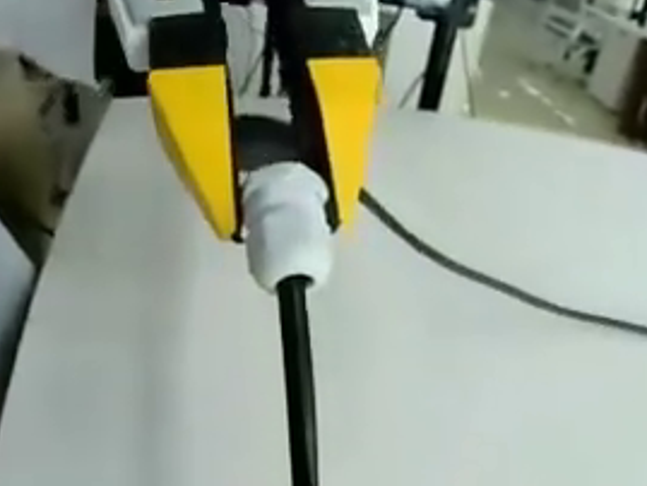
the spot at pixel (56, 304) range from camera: 10.8 inches.
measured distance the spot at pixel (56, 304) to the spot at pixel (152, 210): 4.3 inches.
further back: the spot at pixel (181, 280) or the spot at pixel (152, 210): The spot at pixel (152, 210).
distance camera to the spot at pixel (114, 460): 8.1 inches.
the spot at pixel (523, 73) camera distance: 144.1 inches.
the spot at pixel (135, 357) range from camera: 10.1 inches.
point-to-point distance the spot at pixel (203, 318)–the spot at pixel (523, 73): 157.6 inches.
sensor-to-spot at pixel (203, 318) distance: 11.2 inches.
